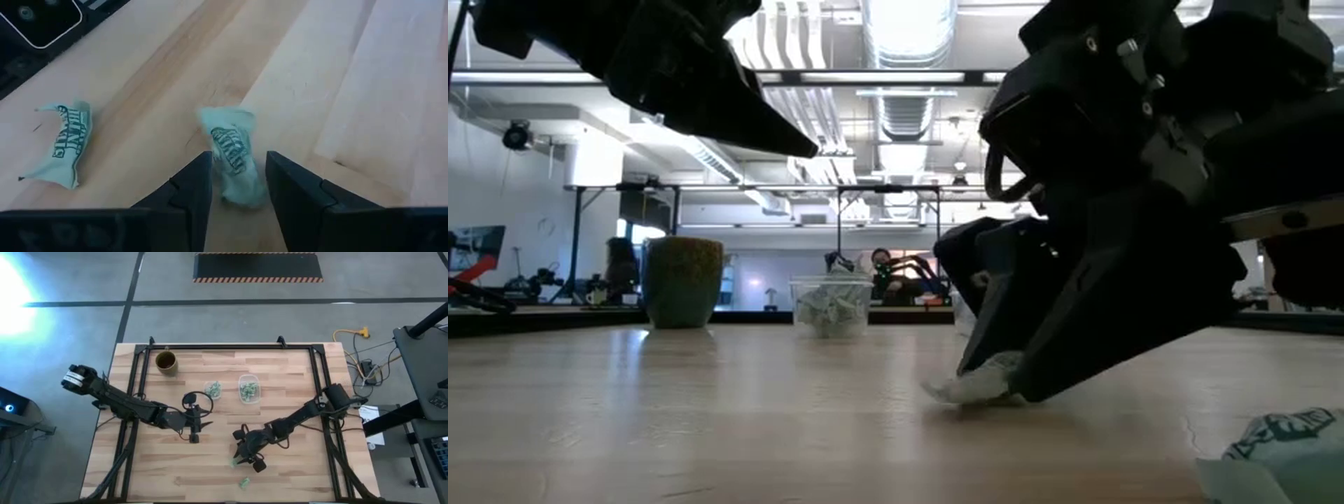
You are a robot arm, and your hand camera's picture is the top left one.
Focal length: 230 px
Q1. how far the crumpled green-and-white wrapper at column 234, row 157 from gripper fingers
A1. 0.6 centimetres

